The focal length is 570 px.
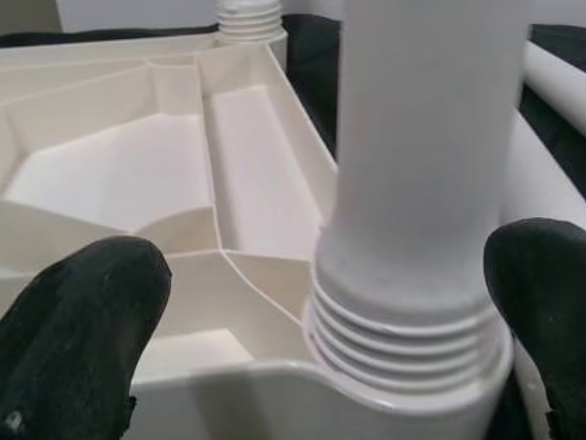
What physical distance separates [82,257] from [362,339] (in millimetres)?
87

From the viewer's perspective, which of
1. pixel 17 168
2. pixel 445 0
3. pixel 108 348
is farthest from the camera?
pixel 17 168

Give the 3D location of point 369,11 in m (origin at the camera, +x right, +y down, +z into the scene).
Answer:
(0.016, -0.045, 0.121)

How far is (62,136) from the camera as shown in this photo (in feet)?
1.23

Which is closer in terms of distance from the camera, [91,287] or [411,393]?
[91,287]

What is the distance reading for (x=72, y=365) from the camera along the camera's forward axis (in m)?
0.07

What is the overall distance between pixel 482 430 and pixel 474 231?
6.6cm

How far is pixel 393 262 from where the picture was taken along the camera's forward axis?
0.480 feet

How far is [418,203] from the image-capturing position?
0.14m

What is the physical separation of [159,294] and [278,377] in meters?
0.08

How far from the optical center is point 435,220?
138 mm

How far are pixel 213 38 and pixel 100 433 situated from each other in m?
0.40

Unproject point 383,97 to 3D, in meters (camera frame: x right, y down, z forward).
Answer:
(0.020, -0.028, 0.127)

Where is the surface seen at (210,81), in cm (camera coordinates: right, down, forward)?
(-6.2, -10.4, 42.3)

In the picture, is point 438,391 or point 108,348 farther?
point 438,391

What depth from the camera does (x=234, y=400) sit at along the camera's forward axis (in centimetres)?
17.3

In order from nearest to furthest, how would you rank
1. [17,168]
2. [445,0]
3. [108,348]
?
1. [108,348]
2. [445,0]
3. [17,168]

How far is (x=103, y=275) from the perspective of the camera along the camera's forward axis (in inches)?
3.18

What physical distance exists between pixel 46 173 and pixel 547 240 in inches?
12.68

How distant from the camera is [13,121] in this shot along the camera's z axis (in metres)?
0.36

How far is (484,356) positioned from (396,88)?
0.258 feet

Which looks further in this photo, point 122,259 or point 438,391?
point 438,391

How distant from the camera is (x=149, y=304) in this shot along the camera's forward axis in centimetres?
9.4
